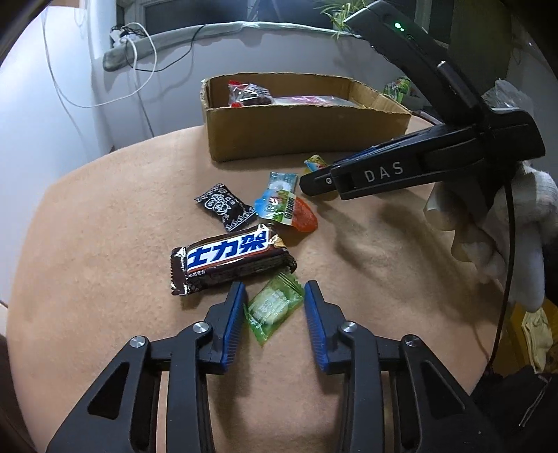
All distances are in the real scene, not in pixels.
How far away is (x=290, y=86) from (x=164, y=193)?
0.273 m

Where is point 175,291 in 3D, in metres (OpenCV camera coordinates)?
(-0.056, 0.033, 0.107)

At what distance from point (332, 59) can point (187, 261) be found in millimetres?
841

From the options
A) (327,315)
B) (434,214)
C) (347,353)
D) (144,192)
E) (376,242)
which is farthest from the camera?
(144,192)

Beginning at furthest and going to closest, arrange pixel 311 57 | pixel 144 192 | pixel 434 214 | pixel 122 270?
pixel 311 57 > pixel 144 192 > pixel 122 270 > pixel 434 214

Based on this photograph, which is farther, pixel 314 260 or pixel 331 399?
pixel 314 260

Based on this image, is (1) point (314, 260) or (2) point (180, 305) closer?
(2) point (180, 305)

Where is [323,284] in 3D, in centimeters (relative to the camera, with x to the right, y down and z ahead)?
(3.1, 3.4, 13.2)

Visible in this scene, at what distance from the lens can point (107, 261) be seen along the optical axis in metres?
0.131

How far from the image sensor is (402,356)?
59 mm

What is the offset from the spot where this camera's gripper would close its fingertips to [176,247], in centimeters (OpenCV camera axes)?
(-6.8, -2.4, 0.6)

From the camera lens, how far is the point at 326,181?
15.1 centimetres

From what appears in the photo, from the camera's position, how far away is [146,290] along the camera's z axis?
0.398ft

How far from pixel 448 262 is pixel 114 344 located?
0.265 metres

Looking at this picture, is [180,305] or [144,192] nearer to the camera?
[180,305]

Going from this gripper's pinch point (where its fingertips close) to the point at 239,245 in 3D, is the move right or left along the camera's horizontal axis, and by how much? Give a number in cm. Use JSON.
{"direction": "left", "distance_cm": 2.1}

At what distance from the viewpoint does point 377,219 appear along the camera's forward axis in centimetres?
17.2

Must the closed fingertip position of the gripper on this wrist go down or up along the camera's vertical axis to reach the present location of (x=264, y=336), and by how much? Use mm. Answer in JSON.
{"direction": "down", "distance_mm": 23}

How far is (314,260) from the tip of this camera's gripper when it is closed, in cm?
3.3

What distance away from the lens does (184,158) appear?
0.220 metres

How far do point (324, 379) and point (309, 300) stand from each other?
47 mm

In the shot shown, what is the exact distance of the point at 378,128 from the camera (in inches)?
8.41

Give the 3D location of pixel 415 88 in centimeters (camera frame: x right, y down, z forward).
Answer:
(69.5, -71.3, 71.3)

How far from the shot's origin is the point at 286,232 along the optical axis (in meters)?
0.157

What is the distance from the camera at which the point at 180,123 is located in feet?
1.957

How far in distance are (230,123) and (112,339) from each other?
197mm

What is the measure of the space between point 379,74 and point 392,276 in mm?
968
